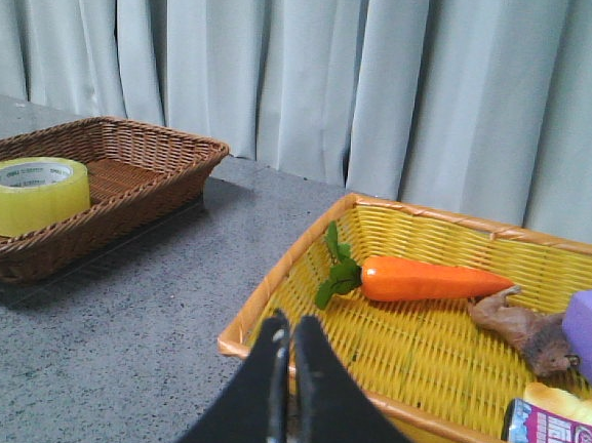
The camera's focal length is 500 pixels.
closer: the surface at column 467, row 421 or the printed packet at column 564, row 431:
The printed packet at column 564, row 431
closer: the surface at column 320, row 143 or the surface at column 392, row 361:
The surface at column 392, row 361
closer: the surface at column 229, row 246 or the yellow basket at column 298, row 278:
The yellow basket at column 298, row 278
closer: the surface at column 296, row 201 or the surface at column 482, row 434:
The surface at column 482, row 434
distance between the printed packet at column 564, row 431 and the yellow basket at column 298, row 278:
0.210 m
